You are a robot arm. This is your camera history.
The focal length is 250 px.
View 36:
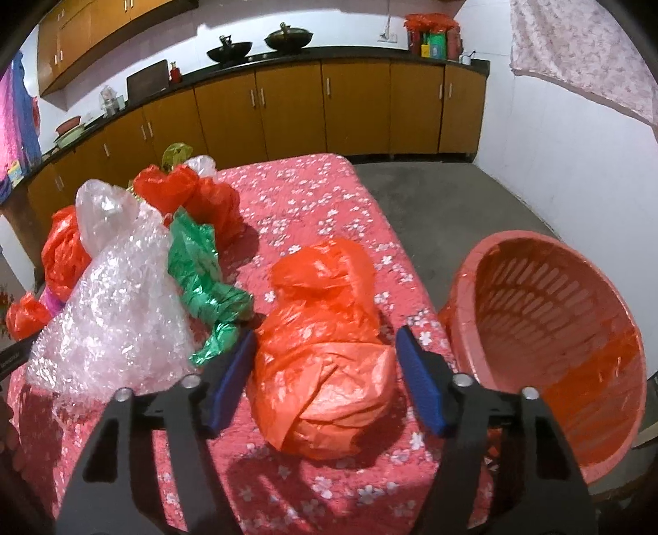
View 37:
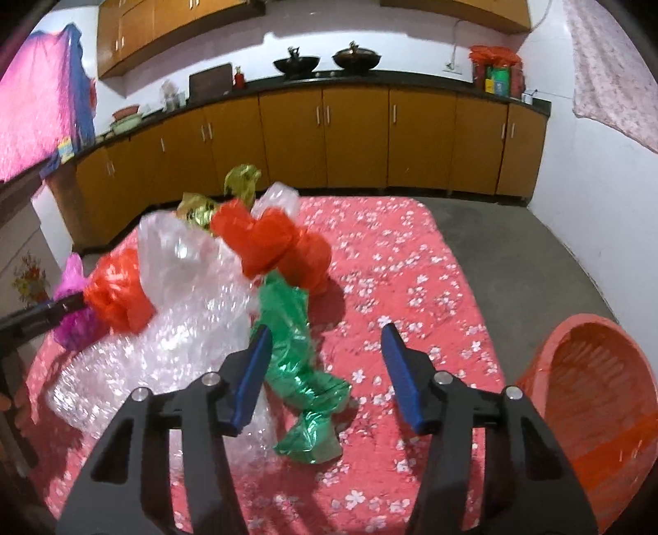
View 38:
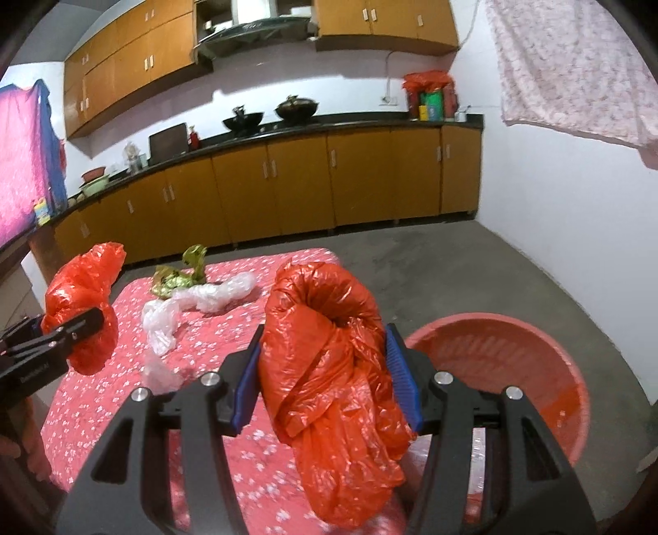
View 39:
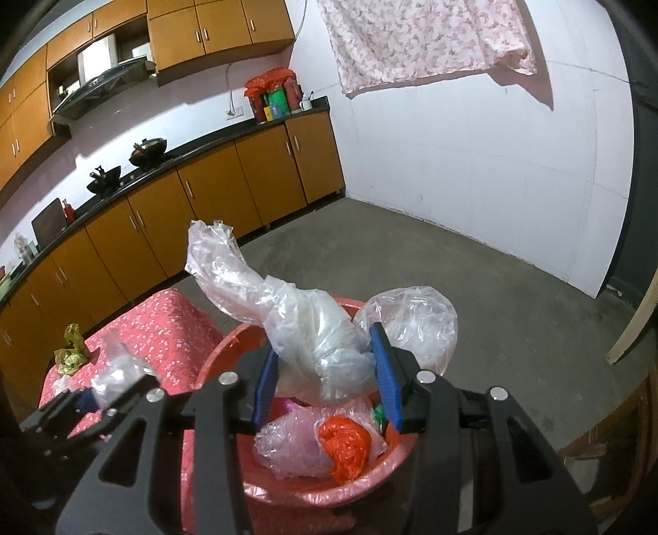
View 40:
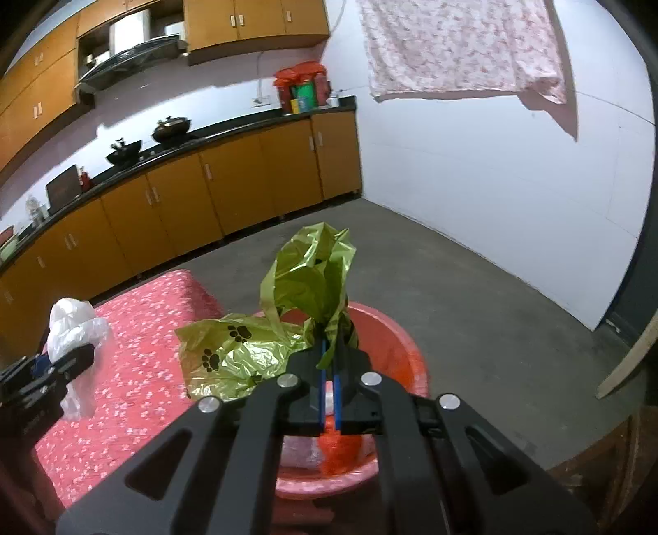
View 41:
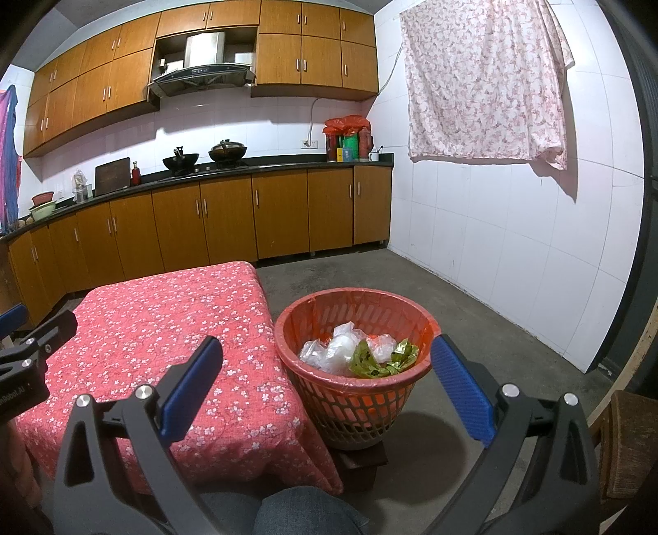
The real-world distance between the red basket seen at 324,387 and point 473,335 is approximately 110.8 cm.
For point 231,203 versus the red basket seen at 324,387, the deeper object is point 231,203.
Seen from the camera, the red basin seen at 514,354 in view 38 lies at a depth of 29.5 cm.
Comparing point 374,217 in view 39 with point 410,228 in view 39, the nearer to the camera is point 410,228 in view 39.
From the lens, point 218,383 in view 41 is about 29.2 cm away.
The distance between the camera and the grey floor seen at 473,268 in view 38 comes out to 127.8 cm.
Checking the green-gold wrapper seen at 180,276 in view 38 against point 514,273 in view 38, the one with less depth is the green-gold wrapper seen at 180,276 in view 38.
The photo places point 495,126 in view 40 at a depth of 82.1 cm.
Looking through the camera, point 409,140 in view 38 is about 147.9 cm away.
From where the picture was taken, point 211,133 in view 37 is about 136.3 cm away.
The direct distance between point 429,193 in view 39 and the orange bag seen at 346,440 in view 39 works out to 138.6 cm.
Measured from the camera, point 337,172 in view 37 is 152.2 cm away.
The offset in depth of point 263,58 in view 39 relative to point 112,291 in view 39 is 35.7 cm.
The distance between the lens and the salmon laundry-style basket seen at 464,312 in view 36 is 16.2 cm.
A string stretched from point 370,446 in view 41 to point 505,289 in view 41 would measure 121.2 cm.
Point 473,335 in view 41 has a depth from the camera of 110.9 cm.
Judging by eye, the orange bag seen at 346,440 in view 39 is 25.5 cm from the camera.
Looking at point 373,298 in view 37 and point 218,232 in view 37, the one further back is point 373,298 in view 37.
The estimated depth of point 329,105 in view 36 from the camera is 130.1 cm.
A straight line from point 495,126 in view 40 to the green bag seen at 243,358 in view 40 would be 126.2 cm long.
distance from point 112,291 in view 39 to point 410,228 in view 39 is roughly 208.3 cm
